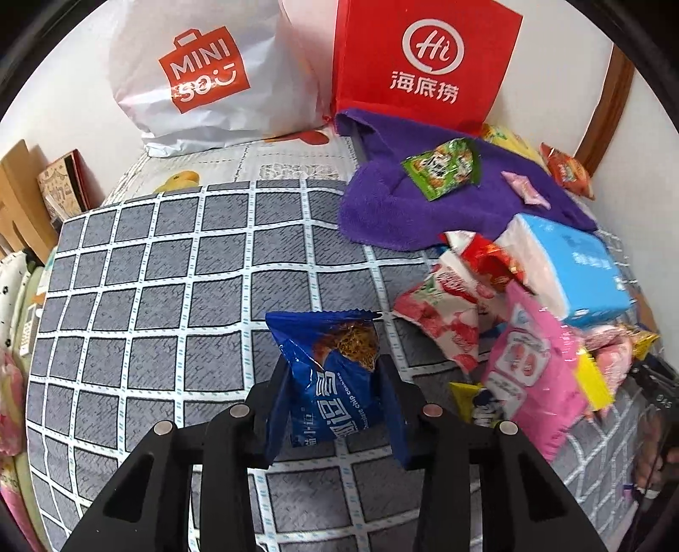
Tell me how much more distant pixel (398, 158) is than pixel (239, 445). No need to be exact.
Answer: 194 millimetres
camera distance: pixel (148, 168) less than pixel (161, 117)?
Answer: no
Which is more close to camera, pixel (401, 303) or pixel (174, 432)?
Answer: pixel (174, 432)
